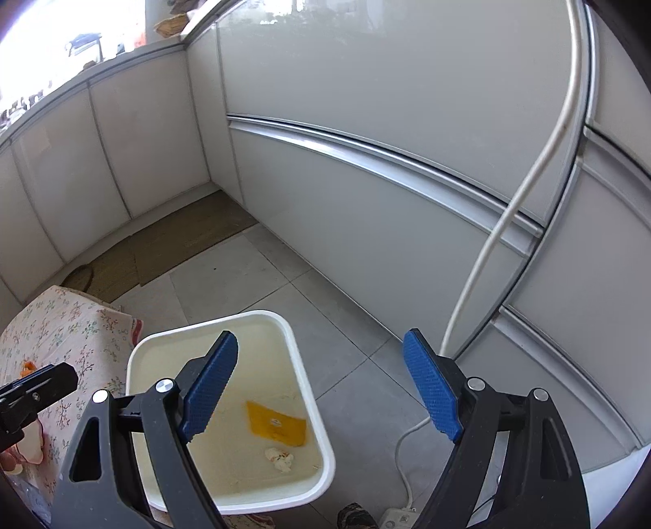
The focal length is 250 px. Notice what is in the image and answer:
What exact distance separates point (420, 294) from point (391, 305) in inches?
3.15

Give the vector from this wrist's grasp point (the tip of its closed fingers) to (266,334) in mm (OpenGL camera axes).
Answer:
(-71, -46, -178)

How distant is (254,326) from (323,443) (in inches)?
6.51

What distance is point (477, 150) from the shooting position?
0.182 metres

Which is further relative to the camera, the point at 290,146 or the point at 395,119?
the point at 290,146

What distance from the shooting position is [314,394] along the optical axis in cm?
46.8

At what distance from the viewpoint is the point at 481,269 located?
0.165m

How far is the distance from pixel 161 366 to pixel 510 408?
1.186 ft

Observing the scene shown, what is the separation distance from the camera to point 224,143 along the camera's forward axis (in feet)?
2.195

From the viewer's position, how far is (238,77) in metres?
0.426

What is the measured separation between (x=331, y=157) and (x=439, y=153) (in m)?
0.171

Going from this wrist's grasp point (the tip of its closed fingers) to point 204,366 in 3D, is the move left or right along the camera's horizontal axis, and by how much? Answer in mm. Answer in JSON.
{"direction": "left", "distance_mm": 44}

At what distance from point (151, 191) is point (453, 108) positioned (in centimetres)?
108.1

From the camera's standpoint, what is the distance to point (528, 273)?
0.628 ft

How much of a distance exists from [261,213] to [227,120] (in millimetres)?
295

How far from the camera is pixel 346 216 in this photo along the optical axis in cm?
39.8

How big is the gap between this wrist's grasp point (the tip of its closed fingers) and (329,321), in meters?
0.469

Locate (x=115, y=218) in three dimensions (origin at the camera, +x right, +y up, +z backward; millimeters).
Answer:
(-863, 214, -773)

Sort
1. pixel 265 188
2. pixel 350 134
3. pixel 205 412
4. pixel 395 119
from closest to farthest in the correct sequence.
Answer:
pixel 205 412 < pixel 395 119 < pixel 350 134 < pixel 265 188

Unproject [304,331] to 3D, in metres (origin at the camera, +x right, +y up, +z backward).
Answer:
(-0.039, -0.145, -0.573)

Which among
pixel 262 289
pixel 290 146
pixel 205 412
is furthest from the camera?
pixel 262 289

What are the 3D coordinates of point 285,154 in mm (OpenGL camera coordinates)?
(-69, 221, -446)

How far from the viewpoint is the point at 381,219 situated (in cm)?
33.8

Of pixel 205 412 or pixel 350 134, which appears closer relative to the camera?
pixel 205 412

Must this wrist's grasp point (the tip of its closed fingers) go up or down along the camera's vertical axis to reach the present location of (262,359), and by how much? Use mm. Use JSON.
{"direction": "down", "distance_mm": 92}

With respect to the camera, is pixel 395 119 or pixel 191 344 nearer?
pixel 395 119

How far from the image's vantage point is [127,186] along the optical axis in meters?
0.749
